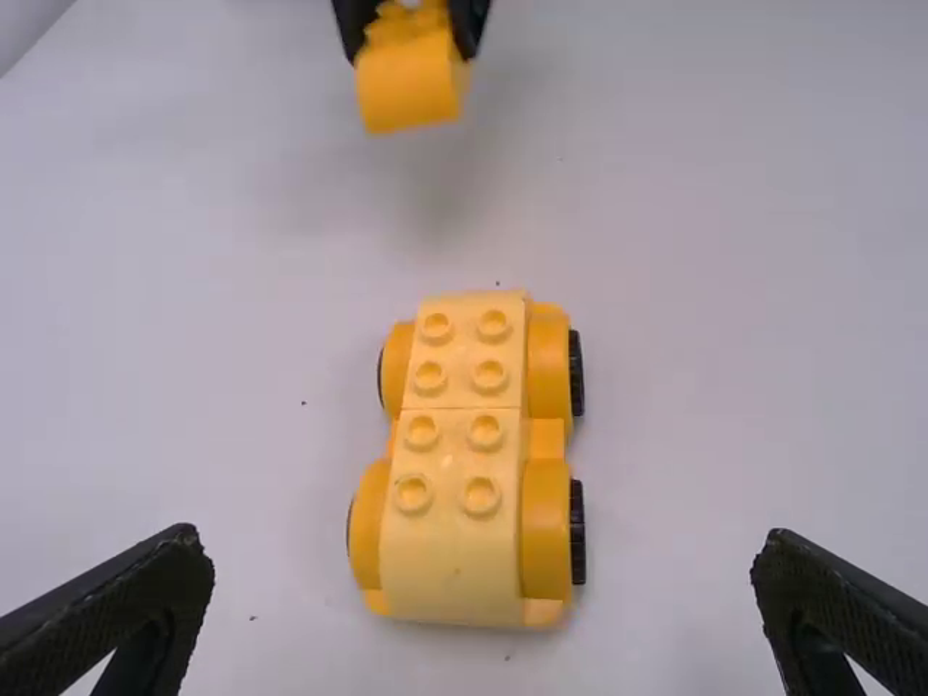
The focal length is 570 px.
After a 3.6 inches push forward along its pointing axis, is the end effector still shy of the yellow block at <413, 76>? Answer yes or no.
Yes.
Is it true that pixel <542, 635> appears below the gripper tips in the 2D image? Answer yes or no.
Yes.
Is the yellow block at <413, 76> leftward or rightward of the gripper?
Left.
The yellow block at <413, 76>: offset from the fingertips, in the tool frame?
Left by 0.8 inches; up by 2.9 inches; forward by 4.8 inches.
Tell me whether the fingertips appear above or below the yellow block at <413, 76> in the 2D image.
Below.
